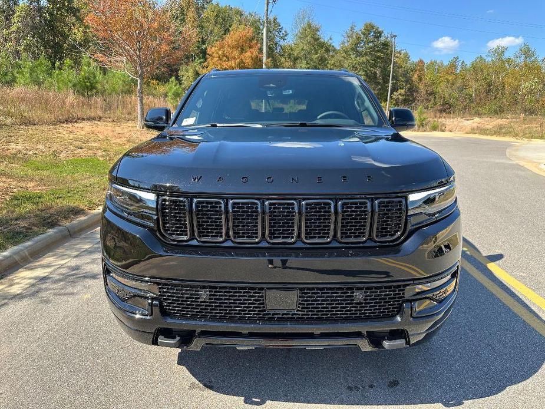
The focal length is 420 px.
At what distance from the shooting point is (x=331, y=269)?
2.04 m

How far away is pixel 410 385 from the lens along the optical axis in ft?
8.27

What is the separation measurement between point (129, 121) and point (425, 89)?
65.5m

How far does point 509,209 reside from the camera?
7273 mm

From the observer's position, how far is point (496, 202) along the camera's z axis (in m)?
7.78

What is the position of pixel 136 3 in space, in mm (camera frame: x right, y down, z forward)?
(-5144, -7605, 15953)

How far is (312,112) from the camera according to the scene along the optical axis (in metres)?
3.52

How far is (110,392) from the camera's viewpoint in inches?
97.0

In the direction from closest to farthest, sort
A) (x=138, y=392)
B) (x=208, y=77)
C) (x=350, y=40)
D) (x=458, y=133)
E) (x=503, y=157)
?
(x=138, y=392) → (x=208, y=77) → (x=503, y=157) → (x=458, y=133) → (x=350, y=40)

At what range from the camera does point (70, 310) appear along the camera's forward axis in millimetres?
3496

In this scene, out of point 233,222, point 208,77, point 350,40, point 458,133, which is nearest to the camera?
point 233,222

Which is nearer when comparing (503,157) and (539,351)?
(539,351)

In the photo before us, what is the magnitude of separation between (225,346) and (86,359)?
1210 millimetres

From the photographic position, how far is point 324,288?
81.7 inches

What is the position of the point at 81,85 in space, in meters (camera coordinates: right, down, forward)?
(-8.99, -5.59, 19.88)

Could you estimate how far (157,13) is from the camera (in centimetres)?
1642

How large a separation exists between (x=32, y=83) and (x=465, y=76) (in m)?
66.8

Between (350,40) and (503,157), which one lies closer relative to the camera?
(503,157)

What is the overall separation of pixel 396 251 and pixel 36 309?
3027mm

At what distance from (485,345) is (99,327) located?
282 centimetres

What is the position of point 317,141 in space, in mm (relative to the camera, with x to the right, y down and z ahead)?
(278, -387, 2582)

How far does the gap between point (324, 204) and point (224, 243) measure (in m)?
0.53

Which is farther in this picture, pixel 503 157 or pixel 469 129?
pixel 469 129
